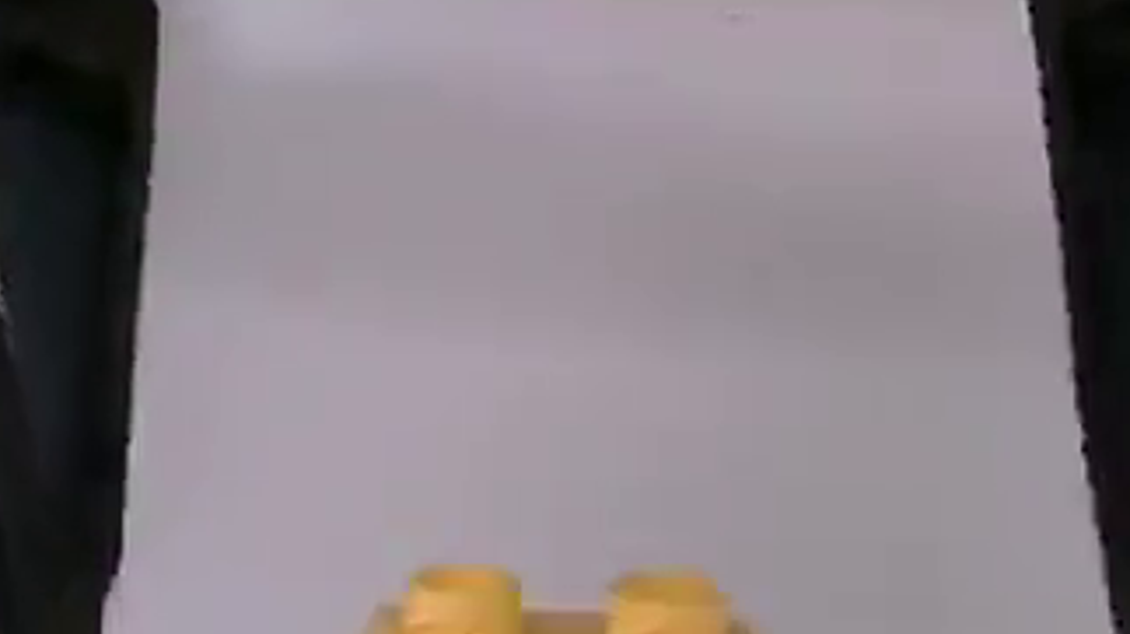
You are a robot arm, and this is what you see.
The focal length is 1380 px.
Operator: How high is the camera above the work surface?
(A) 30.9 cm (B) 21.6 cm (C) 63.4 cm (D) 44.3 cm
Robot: A
